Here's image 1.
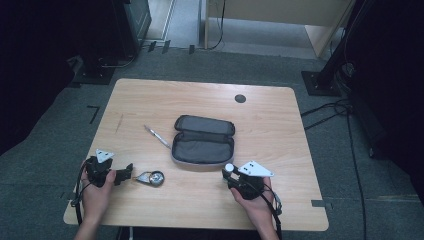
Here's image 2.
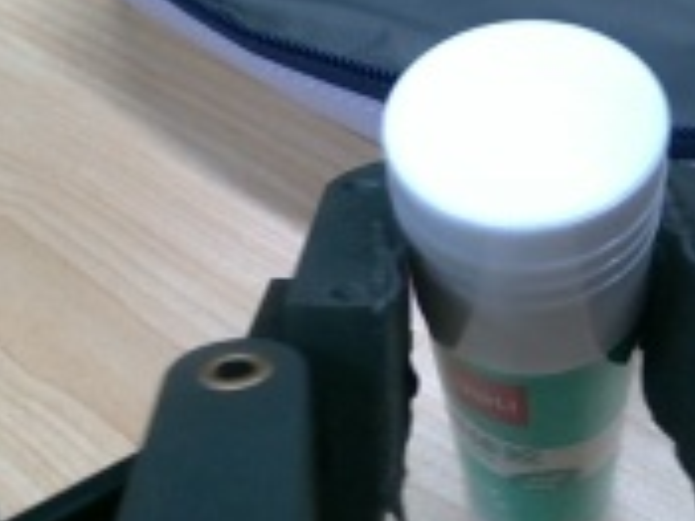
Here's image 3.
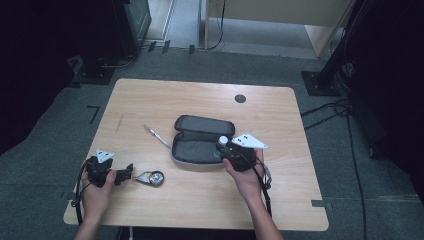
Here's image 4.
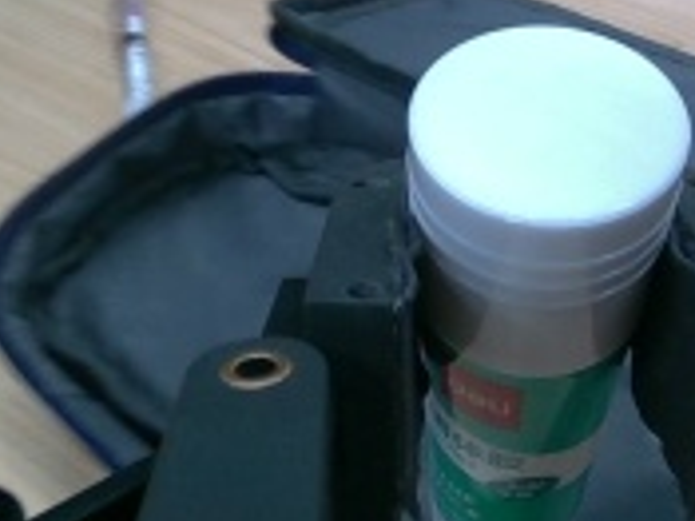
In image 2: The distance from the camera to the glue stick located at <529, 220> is 2.8 inches.
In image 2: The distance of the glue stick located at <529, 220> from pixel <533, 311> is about 0.4 inches.
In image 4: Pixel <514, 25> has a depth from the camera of 10.9 inches.
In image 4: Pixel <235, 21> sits 14.1 inches from the camera.
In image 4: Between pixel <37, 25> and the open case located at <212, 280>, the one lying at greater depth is pixel <37, 25>.
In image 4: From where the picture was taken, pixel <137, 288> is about 9.8 inches away.
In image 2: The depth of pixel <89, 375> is 7.4 inches.
